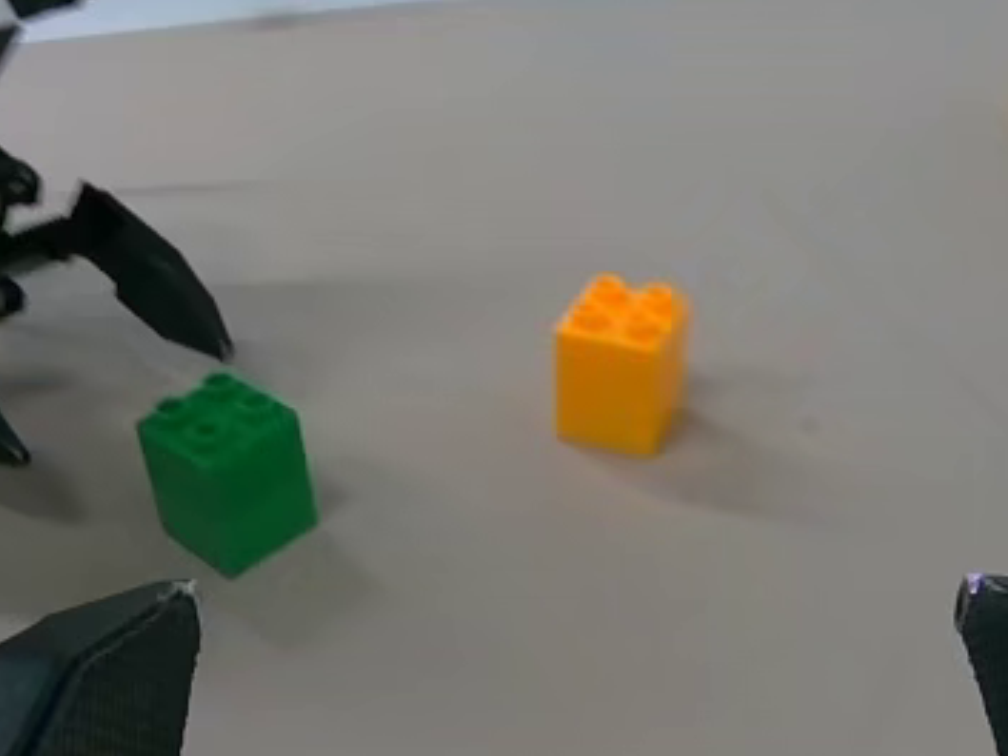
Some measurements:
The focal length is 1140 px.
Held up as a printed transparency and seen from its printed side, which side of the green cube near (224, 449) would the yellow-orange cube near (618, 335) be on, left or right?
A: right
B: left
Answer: A: right
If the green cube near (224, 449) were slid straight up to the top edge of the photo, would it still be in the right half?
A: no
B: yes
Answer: A: no
